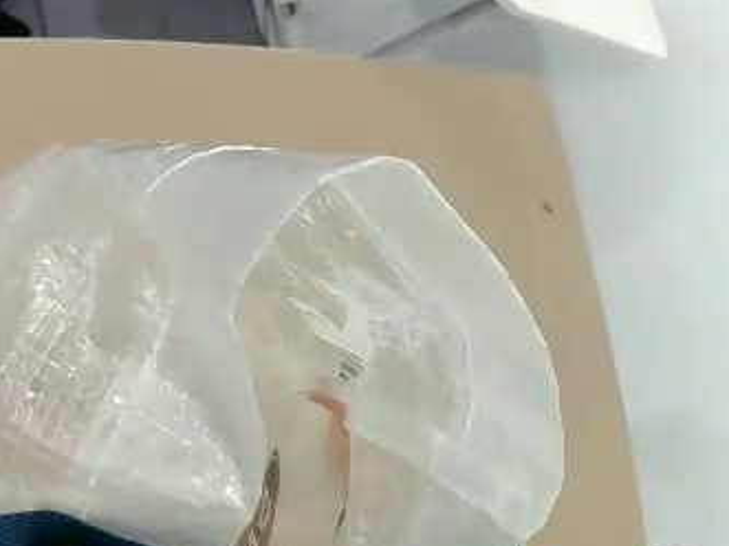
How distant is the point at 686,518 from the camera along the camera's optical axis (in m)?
1.330

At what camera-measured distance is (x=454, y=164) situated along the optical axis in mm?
673

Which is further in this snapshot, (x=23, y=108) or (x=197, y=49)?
(x=197, y=49)

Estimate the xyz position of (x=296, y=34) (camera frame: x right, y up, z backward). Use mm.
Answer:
(-157, 572, -1846)

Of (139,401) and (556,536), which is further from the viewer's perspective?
(556,536)

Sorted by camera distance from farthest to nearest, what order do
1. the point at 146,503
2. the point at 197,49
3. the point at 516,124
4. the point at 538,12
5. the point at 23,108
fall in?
1. the point at 538,12
2. the point at 516,124
3. the point at 197,49
4. the point at 23,108
5. the point at 146,503

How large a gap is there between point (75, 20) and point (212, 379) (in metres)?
1.544

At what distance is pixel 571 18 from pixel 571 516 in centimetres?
62.0

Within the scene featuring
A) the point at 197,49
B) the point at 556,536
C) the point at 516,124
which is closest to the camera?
the point at 197,49

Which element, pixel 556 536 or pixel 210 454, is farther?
pixel 556 536

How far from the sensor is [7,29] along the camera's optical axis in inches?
51.67

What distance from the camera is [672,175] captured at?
4.274ft

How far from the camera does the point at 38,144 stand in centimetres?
39.0

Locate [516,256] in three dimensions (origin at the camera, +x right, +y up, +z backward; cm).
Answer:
(13.9, 1.6, -71.9)

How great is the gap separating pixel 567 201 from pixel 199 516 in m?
0.749

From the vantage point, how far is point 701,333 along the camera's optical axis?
51.01 inches

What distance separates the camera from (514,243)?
720mm

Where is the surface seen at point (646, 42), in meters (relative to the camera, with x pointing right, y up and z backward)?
(0.453, 0.373, -1.196)

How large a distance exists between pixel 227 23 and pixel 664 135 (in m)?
1.019

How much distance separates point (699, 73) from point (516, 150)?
682mm

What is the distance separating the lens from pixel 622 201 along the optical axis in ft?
4.497

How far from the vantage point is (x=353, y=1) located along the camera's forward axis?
171.7 centimetres

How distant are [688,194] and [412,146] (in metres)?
0.835
